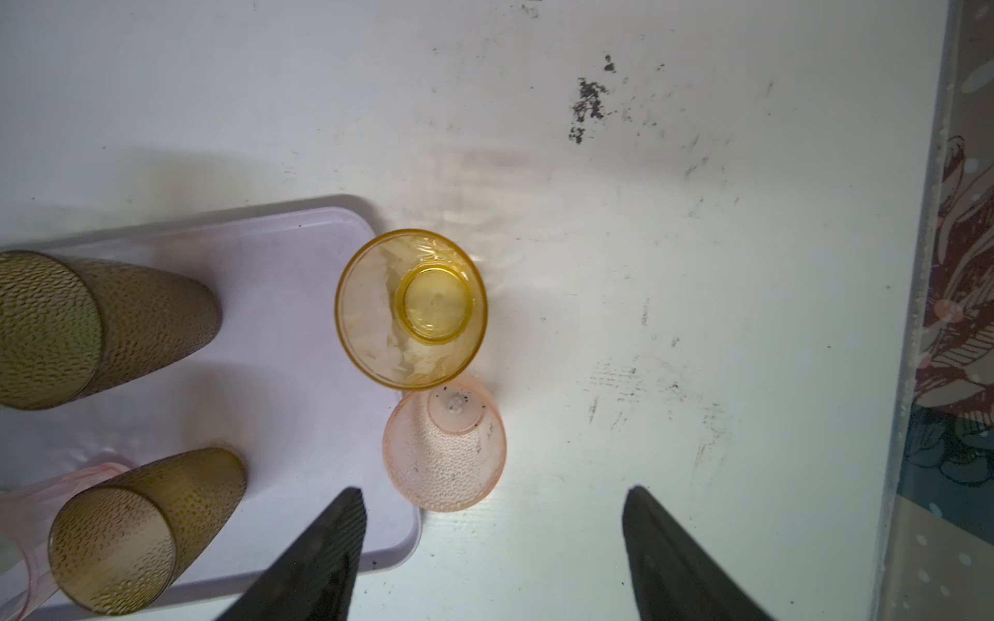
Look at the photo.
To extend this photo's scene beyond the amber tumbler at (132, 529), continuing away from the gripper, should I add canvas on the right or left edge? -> Left
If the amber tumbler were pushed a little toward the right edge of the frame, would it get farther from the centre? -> No
